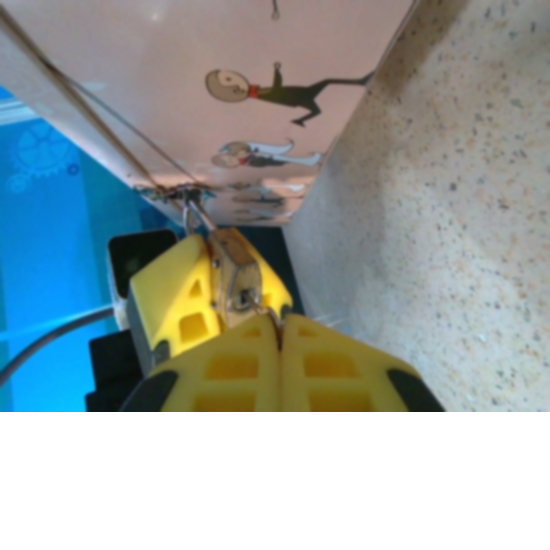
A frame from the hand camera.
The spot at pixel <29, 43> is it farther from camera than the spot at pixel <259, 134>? No.
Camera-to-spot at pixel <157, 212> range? ~763 mm.
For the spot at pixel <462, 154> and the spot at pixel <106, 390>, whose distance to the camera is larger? The spot at pixel <106, 390>.
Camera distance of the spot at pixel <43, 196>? ~757 mm.
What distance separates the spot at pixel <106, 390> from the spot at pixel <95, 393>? ~5 mm.
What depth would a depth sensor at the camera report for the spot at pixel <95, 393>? ~148 mm.
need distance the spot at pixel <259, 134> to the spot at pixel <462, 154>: ~76 mm.
